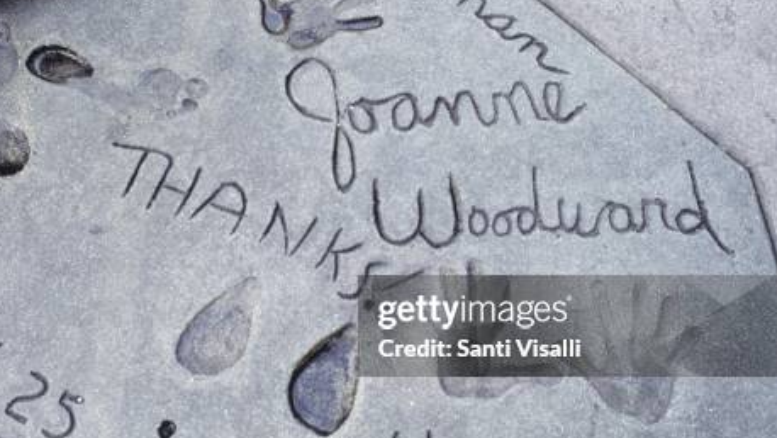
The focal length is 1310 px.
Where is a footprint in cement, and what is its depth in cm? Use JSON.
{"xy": [121, 97], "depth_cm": 181.9}
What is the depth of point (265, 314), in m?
1.655
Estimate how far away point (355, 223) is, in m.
1.714
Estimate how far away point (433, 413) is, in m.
1.599
